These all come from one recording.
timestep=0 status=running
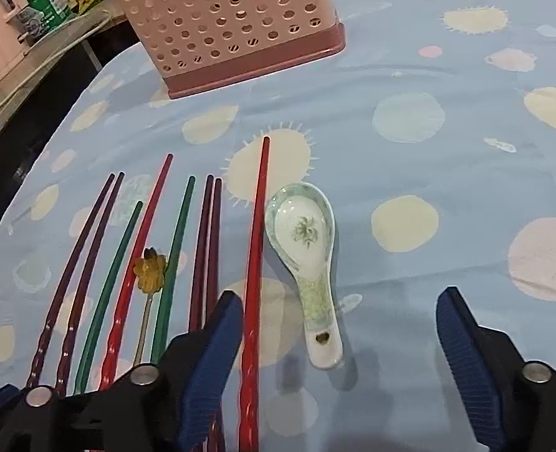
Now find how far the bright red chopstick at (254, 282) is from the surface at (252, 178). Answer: Around 3.1 inches, point to point.
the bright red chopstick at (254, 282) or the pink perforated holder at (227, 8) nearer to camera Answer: The bright red chopstick is nearer.
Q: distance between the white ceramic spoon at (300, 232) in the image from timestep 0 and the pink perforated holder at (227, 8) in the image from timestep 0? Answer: Roughly 8.2 inches.
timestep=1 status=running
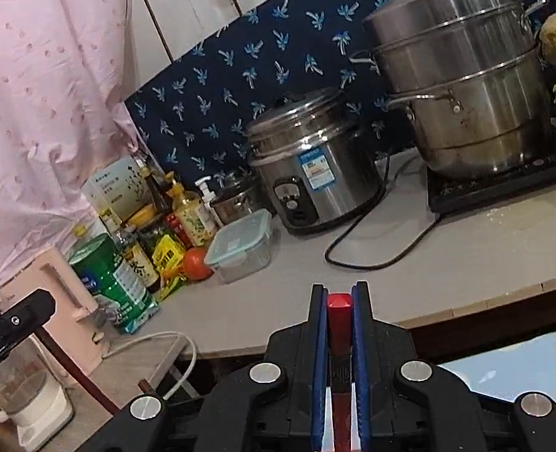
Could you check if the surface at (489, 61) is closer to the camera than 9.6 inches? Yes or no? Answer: no
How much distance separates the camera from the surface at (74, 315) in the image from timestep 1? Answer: Close to 26.6 inches.
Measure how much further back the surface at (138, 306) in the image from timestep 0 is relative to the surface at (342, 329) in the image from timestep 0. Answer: 2.1 inches.
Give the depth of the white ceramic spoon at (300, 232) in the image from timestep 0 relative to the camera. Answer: The depth is 8.3 inches.
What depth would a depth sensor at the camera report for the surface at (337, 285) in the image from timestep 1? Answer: It's 23.7 inches away.
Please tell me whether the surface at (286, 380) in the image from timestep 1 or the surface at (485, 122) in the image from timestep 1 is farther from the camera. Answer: That would be the surface at (485, 122) in the image from timestep 1.
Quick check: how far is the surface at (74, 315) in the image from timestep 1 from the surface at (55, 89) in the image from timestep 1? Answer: About 24.9 inches.
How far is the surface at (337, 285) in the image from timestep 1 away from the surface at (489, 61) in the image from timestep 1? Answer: I get 16.4 inches.
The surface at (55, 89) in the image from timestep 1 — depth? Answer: That's 35.7 inches.
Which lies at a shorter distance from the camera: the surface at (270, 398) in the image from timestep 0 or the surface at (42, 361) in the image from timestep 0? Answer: The surface at (270, 398) in the image from timestep 0 sits closer.
